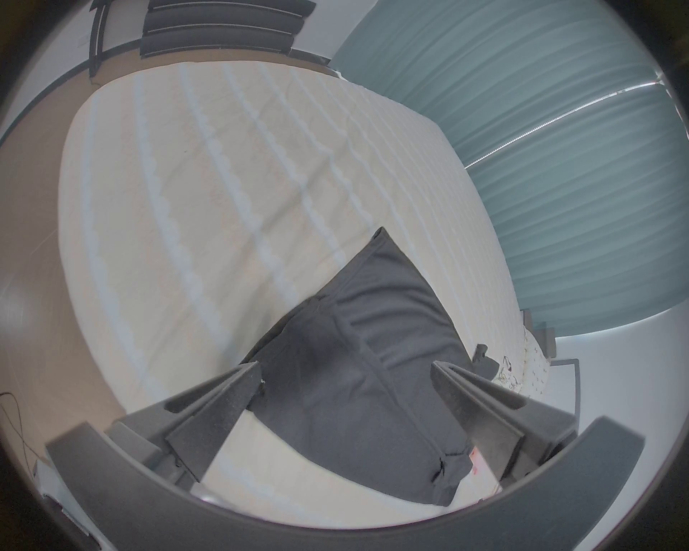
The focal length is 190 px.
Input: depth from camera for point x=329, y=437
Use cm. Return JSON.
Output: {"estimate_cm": 15.7}
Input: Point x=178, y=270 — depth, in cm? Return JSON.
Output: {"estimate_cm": 12.8}
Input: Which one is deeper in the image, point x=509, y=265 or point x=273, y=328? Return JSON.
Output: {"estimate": "point x=509, y=265"}
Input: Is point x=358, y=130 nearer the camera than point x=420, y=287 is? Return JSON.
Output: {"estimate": false}
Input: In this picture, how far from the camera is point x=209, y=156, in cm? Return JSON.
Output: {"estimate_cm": 15.9}
